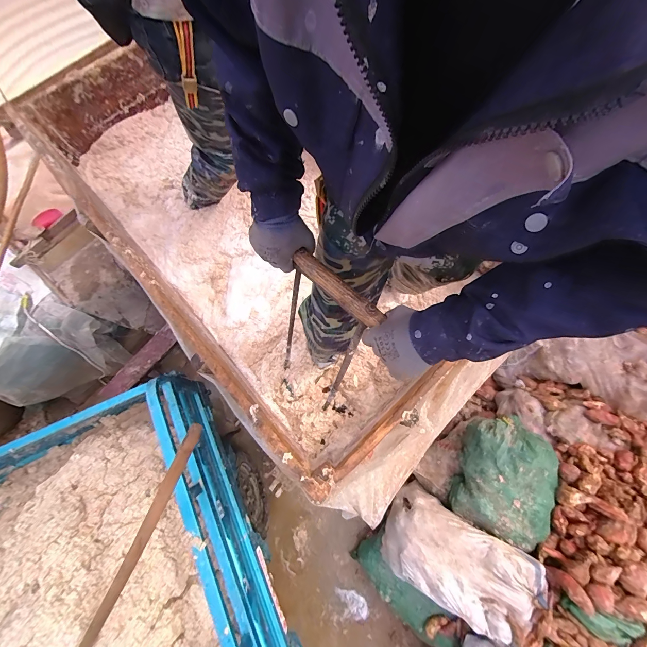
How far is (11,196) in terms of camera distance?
63.39 inches

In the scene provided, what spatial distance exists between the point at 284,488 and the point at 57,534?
87.9 centimetres

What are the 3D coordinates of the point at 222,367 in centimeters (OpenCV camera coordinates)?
(-29.1, 12.7, 85.7)

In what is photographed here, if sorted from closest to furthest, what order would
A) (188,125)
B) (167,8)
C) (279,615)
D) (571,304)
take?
1. (571,304)
2. (167,8)
3. (188,125)
4. (279,615)

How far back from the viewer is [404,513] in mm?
1607

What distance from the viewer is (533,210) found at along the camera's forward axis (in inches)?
8.79

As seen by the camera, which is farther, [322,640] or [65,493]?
[322,640]

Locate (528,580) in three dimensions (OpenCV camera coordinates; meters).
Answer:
(0.922, 1.156, 1.337)

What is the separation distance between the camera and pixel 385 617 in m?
1.857

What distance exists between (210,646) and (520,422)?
1.797 m

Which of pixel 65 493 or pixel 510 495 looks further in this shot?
pixel 510 495

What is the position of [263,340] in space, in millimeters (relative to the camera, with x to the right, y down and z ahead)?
(-222, 62, 1097)

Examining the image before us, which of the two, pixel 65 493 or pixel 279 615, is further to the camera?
pixel 279 615

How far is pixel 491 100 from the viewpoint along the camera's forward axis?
0.470 ft

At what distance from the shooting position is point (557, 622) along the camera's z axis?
1.313 m

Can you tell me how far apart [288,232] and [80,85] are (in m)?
1.411

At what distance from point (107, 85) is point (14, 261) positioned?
1.083m

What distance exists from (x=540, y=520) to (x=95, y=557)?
1.894 meters

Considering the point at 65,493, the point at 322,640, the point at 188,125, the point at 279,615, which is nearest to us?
the point at 188,125

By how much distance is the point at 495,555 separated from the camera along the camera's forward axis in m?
1.356

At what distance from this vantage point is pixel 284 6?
18.7 cm

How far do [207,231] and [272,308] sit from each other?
1.500 feet

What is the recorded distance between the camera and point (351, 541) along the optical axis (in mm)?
1961
